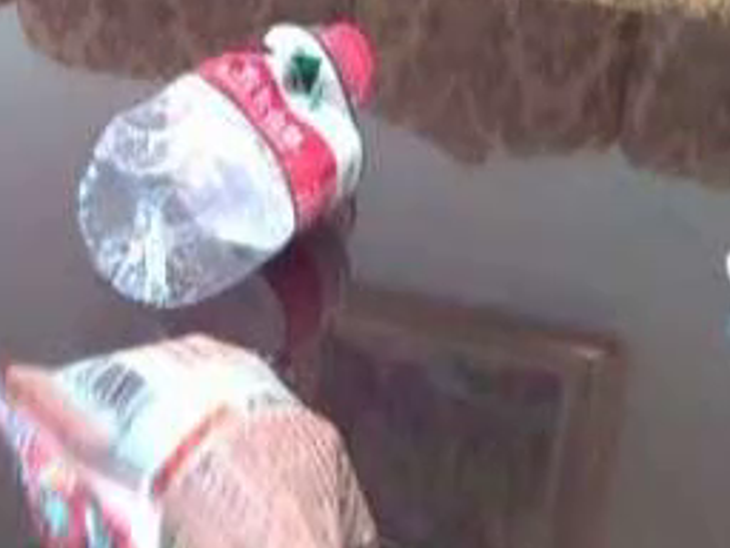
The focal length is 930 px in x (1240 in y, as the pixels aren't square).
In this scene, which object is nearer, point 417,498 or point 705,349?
point 417,498

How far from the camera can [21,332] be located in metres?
0.345

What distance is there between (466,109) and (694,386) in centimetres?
25.3

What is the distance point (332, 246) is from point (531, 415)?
12.3 cm

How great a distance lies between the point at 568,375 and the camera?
39.5 centimetres

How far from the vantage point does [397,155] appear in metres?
0.548

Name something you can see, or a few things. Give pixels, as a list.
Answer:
- crumpled red-and-white wrapper (198, 509)
- red cap (349, 61)

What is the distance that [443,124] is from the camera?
0.597m

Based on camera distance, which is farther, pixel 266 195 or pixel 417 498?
pixel 266 195

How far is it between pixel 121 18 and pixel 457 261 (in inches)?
13.91

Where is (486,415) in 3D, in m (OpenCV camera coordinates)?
(0.043, 0.040, 0.363)

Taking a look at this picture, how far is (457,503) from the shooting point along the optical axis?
0.321m

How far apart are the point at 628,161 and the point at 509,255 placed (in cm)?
15.7

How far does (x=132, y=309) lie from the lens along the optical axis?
14.76 inches

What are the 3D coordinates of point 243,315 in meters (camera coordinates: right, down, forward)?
(-0.052, 0.013, 0.393)

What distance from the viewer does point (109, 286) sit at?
382mm

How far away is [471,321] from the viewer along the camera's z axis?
1.373 feet
